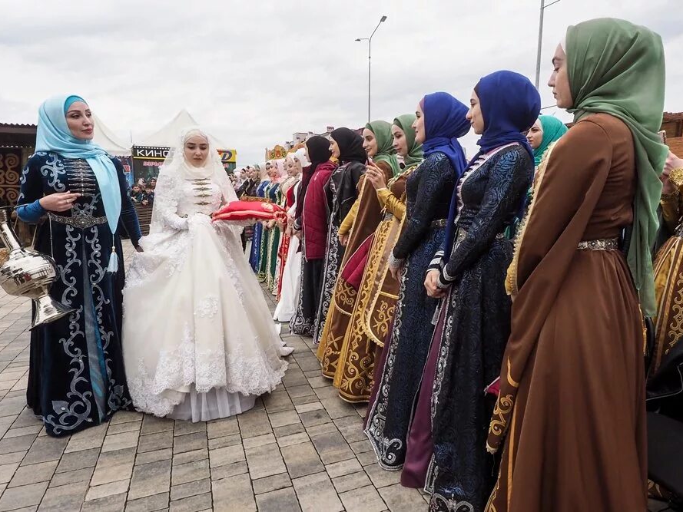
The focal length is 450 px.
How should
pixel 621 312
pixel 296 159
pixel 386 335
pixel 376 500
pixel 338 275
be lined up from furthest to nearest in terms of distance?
pixel 296 159
pixel 338 275
pixel 386 335
pixel 376 500
pixel 621 312

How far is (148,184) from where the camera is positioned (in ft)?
55.2

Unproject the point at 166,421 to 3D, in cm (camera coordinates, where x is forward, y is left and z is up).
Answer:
(289, 113, -107)

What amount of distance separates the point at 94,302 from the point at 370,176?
193 cm

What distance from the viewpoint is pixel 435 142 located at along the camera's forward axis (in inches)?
91.7

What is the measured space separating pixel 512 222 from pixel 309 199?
2.62 meters

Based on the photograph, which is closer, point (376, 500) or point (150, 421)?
point (376, 500)

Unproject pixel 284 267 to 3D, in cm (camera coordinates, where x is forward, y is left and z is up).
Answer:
(532, 68, -14)

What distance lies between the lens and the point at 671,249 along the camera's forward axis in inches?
87.1

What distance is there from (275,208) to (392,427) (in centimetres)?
169

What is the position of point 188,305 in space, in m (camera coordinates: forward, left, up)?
(2.82, 0.96, -0.31)

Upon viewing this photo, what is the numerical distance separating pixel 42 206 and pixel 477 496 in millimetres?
2735

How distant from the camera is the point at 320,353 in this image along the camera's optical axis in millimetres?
3778

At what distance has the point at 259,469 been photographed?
7.81 ft

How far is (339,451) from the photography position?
2.53 m

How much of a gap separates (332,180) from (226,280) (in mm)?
1590

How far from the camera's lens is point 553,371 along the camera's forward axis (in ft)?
4.83

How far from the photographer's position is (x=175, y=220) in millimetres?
3011

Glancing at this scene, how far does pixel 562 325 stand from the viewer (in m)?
1.46

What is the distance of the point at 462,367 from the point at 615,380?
591 mm

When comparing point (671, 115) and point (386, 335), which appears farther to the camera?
point (671, 115)

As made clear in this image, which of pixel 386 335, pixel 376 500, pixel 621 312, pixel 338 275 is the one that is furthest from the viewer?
pixel 338 275

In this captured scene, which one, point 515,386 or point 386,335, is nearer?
point 515,386
